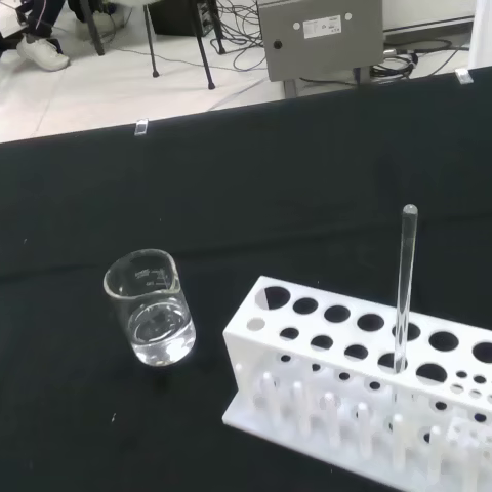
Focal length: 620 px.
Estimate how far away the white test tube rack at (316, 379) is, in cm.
49.2
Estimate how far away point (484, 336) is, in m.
0.470
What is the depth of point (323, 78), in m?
2.620
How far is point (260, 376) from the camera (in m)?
0.531
